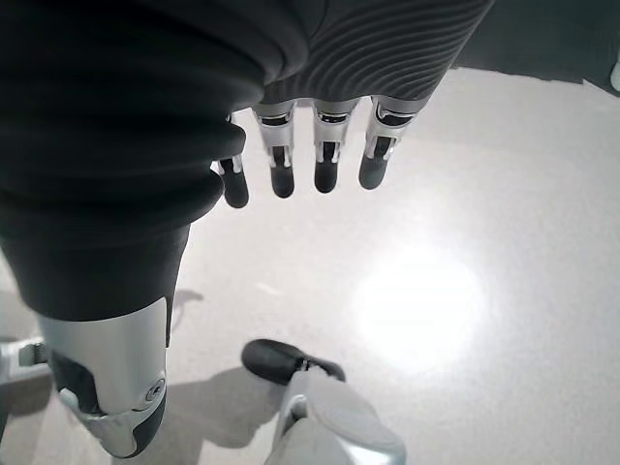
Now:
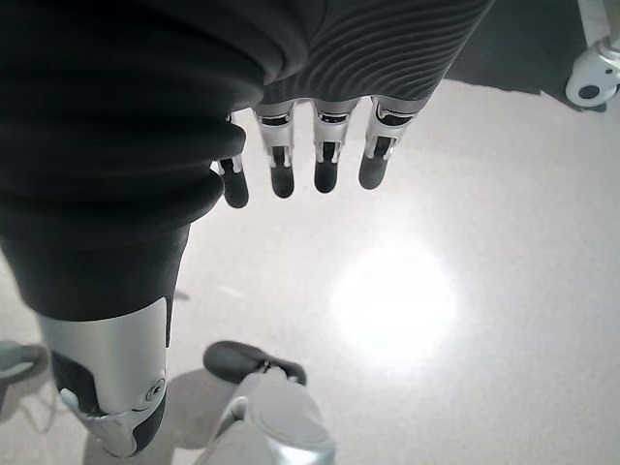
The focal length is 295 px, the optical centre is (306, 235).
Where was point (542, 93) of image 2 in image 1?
[585, 82]
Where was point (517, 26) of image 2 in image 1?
[557, 15]
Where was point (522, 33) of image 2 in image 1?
[562, 22]
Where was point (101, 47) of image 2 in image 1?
on the gripper
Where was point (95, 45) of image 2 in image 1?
on the gripper
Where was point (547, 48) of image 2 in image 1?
[590, 37]
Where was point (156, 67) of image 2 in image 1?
on the gripper
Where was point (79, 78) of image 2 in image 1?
on the gripper
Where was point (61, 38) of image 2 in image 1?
on the gripper
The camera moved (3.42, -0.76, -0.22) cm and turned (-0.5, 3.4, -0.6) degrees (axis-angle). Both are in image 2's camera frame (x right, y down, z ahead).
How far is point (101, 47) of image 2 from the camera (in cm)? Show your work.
Match in image 1: it moves with the camera, so can't triangulate
Depth by eye ≈ 3.6 cm
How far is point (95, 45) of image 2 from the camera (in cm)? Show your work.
Match in image 1: it moves with the camera, so can't triangulate
Depth by eye ≈ 3.6 cm
